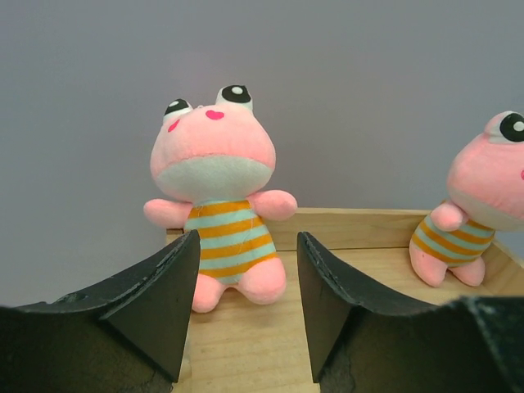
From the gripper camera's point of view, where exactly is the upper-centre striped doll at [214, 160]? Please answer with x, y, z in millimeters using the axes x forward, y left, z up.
(262, 37, 33)
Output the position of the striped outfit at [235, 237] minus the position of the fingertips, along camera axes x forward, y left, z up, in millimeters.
(128, 16, -15)
